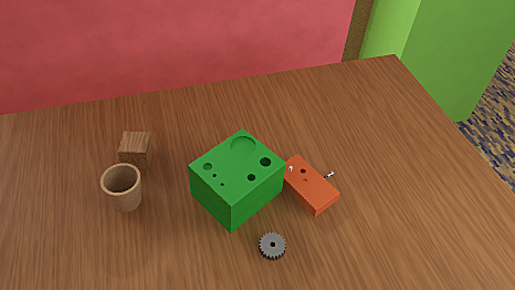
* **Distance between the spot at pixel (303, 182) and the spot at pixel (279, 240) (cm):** 10.9
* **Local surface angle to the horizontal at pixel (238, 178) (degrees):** 0
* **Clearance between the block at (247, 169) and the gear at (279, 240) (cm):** 3.9
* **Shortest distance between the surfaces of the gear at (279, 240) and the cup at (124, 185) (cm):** 19.8
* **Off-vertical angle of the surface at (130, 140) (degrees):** 90
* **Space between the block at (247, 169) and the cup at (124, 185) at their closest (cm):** 7.3
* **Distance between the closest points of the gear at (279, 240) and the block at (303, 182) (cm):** 6.7
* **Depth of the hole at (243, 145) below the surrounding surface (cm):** 0.4
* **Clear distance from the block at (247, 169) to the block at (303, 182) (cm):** 0.9
